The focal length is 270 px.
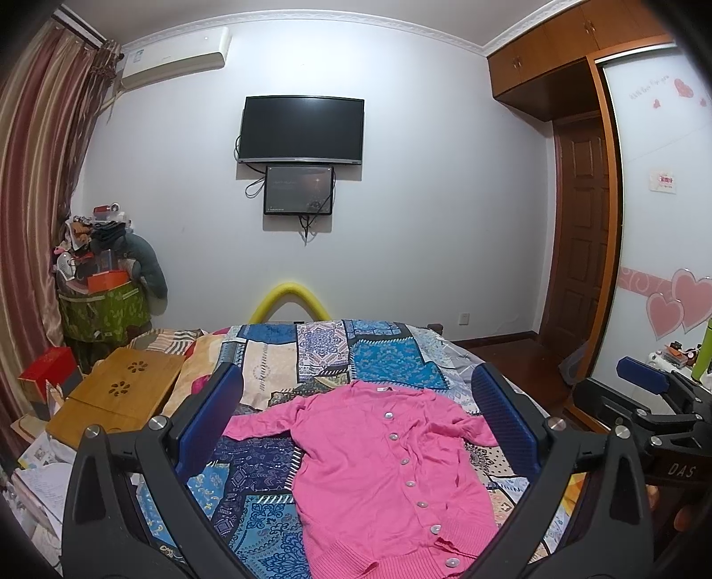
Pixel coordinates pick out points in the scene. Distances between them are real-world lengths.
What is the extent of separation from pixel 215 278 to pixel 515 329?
2.450 meters

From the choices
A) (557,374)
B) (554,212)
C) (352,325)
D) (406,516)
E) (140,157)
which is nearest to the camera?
(406,516)

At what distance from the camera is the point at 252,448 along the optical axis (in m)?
0.402

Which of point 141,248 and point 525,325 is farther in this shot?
point 525,325

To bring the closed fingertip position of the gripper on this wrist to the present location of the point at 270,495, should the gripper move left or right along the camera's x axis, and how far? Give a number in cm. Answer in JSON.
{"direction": "left", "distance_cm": 12.4}

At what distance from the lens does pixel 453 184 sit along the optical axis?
1.716 metres

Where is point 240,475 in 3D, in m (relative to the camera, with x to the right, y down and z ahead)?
(-0.188, 0.304, 0.336)

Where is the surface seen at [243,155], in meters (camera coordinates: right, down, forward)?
(-0.659, -0.768, 1.363)

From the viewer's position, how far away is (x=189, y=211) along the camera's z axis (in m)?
1.433

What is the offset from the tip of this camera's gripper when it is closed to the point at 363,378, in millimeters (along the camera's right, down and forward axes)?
(19, 196, 538)

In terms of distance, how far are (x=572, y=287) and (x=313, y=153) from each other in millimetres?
2176

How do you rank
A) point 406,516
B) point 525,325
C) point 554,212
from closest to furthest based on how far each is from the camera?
point 406,516
point 554,212
point 525,325

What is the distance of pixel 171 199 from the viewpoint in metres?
1.383

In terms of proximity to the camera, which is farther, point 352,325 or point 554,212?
point 554,212

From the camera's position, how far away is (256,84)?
1.308 metres

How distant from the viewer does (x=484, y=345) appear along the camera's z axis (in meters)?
2.063

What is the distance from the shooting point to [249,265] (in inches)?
62.80

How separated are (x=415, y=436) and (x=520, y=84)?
2183 mm

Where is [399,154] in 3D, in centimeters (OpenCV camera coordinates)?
(27.9, -85.1, 160.1)

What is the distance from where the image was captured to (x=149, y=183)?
1.318 m

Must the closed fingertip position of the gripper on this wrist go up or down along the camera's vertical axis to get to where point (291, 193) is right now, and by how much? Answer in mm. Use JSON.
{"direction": "up", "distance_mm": 570}

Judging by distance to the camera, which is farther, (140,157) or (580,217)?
(580,217)

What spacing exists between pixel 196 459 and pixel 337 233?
1636mm

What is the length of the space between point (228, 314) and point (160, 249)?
640 millimetres

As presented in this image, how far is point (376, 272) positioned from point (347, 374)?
3.643 ft

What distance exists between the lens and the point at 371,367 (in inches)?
29.57

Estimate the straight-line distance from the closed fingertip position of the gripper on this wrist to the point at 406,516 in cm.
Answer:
28.7
